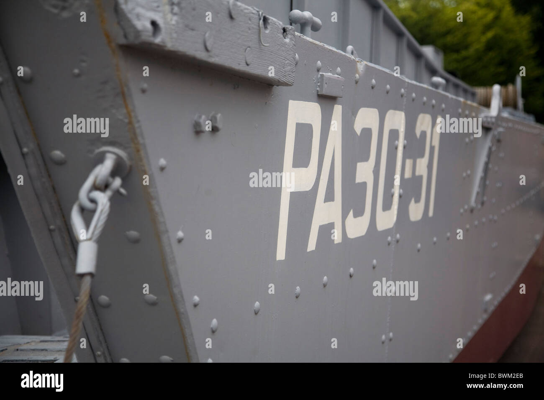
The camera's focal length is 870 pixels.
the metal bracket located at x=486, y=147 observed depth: 4.51 m
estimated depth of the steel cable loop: 1.74 m
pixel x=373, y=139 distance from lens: 2.92 m
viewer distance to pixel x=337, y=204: 2.64 m
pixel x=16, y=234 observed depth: 3.28 m
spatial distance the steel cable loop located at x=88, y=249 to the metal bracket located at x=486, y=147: 3.16 m
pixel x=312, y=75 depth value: 2.42 m
